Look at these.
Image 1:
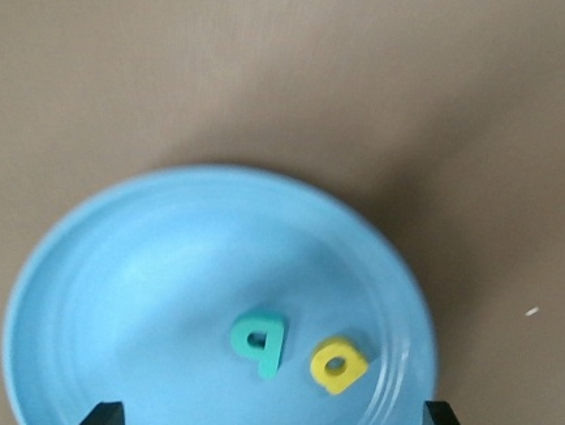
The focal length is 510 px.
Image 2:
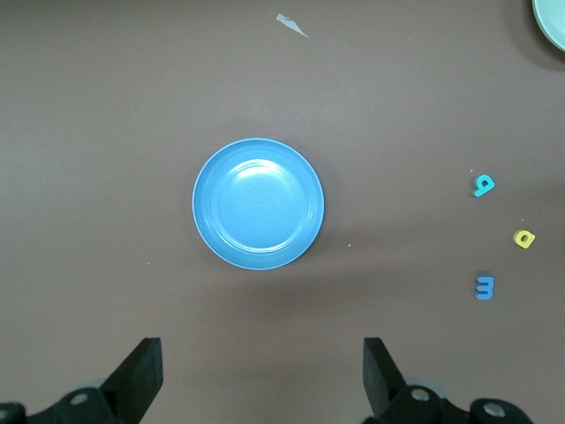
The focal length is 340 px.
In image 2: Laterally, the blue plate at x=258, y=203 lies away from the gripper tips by 3.2 centimetres to the left.
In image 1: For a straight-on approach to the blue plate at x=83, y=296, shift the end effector 9.6 centimetres to the left and 2.0 centimetres up.
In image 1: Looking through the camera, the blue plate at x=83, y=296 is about 23.8 centimetres away.
